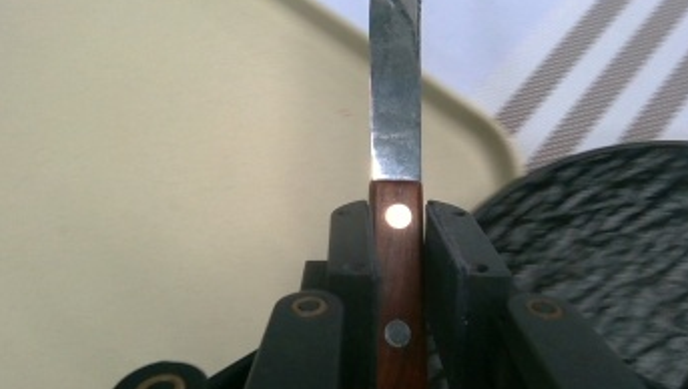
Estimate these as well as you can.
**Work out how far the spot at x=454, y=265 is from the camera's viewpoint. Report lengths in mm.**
Roughly 75mm.

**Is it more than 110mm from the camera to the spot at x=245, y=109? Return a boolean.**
True

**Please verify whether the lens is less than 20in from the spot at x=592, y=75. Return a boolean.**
True

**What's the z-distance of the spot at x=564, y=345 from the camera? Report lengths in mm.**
Looks like 58mm.

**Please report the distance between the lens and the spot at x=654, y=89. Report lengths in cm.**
The camera is 18.4cm from the spot at x=654, y=89.

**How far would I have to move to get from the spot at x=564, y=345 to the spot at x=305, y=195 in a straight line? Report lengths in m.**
About 0.130m, straight-line.

